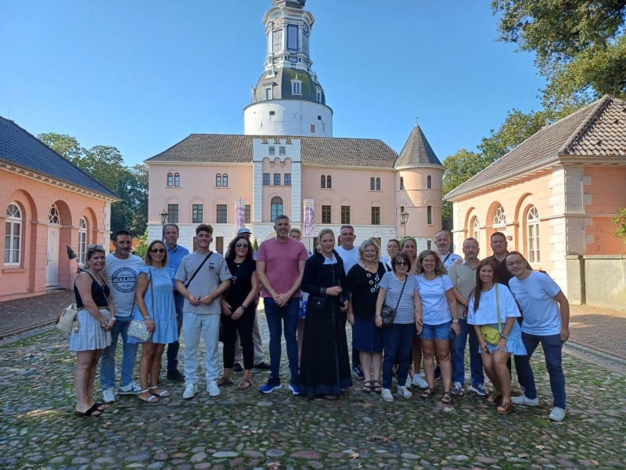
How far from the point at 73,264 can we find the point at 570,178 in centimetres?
1898

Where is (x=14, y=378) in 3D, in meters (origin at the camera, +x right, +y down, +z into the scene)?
(-3.93, 1.89, 5.83)

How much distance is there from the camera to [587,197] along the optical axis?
13812 mm

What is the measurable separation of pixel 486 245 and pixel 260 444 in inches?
670

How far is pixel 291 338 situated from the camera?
17.3ft

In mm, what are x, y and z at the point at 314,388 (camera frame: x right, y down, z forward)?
(13, 1726, 4977)

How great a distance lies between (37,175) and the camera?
1547cm

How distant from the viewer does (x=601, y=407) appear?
4836mm

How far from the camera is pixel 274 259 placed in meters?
5.32

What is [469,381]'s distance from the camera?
19.0ft

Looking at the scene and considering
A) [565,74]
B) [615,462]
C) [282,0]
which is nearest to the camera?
[615,462]

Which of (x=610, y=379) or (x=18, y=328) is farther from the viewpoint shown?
(x=18, y=328)

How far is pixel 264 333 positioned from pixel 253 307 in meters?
4.33

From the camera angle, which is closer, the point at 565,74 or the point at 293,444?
the point at 293,444

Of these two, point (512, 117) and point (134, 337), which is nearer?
point (134, 337)

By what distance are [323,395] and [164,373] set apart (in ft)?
7.88

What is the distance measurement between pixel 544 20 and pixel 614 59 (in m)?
4.33

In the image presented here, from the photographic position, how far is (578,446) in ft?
12.6

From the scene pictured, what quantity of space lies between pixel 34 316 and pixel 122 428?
867 cm

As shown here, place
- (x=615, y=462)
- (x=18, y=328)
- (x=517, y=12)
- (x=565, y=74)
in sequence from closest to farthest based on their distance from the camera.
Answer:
1. (x=615, y=462)
2. (x=18, y=328)
3. (x=517, y=12)
4. (x=565, y=74)

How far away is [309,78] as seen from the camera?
5466 cm

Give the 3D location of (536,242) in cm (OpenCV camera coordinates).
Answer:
(786, 26, 1561)

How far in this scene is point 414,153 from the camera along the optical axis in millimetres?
39781
